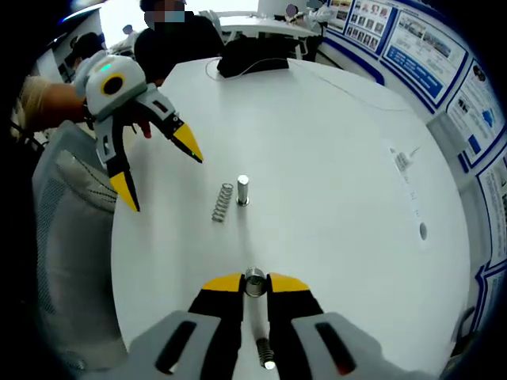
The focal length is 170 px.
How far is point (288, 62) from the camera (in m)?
0.46
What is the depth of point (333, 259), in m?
0.20
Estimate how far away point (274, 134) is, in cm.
28.1
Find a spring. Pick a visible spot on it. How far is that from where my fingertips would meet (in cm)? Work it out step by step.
Where the fingertips would meet: pixel (261, 271), depth: about 12.5 cm
Spring: pixel (226, 191), depth: about 22.3 cm
Ahead = object depth - fingertip depth = 22.3 - 12.5 = 9.8 cm
Right of the fingertips: about -4.5 cm
Down from the fingertips: about -6.7 cm
Straight-line distance = sqrt(ahead^2 + right^2 + down^2) = sqrt(9.8^2 + (-4.5)^2 + (-6.7)^2) = 12.7 cm
